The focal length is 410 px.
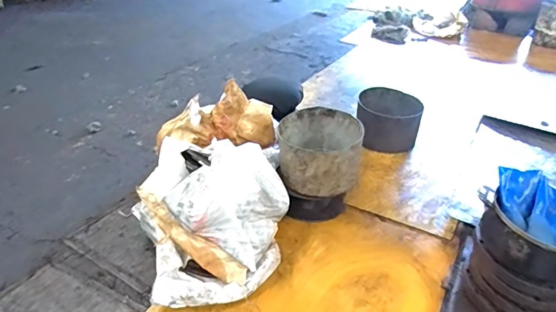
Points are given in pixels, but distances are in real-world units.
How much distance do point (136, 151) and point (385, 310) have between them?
1136 mm

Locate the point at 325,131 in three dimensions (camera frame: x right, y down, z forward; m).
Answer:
(0.170, -0.090, 1.502)

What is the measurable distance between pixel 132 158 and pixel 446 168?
4.197 ft

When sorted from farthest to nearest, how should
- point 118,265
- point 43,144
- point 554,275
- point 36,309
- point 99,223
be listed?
point 43,144 → point 99,223 → point 118,265 → point 36,309 → point 554,275

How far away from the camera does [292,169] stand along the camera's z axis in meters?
1.349

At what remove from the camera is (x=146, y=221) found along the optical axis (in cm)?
123.5

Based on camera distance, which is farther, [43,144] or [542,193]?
[43,144]

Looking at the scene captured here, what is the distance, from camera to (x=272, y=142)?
4.876 feet

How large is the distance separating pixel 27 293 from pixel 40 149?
73.9 cm

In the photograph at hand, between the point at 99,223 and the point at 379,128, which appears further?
the point at 379,128

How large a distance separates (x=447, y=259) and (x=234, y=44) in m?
2.049

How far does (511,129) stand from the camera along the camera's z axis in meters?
2.022

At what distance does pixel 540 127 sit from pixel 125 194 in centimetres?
190.5

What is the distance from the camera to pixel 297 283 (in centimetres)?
120.1

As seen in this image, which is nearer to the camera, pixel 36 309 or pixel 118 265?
pixel 36 309

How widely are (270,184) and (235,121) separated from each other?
26.3 cm

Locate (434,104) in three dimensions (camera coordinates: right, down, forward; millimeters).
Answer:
(829, -271, 2197)

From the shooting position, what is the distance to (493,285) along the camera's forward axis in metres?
1.020

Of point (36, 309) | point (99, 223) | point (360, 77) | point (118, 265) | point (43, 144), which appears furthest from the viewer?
point (360, 77)

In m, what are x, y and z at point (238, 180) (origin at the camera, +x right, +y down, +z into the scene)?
(-0.119, 0.075, 1.251)

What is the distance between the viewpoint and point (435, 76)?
2.522m

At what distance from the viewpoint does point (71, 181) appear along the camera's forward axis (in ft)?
4.952

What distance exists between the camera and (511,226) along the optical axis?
3.152 feet
